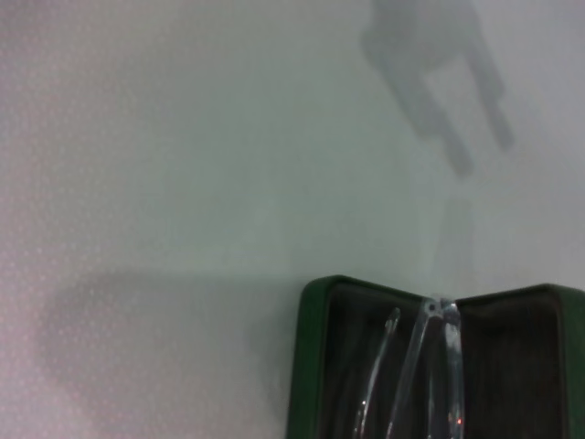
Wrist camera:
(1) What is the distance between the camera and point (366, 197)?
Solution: The depth is 0.238 meters.
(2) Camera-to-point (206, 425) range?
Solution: Estimated at 0.176 meters.
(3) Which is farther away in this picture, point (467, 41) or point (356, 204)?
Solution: Point (467, 41) is the farther one.
